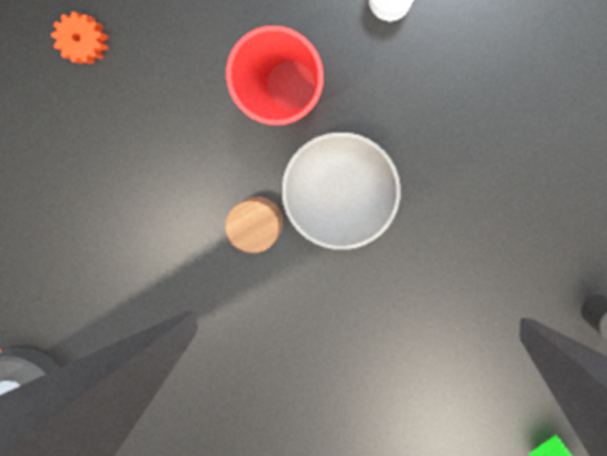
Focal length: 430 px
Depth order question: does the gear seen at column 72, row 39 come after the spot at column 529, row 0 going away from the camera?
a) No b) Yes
b
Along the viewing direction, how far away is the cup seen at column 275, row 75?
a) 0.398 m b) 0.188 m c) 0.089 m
a
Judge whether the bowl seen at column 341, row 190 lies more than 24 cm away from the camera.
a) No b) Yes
b
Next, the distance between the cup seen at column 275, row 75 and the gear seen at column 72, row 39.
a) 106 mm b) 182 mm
b
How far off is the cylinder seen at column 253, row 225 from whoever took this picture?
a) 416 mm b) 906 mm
a
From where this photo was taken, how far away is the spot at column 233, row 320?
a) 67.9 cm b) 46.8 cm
b
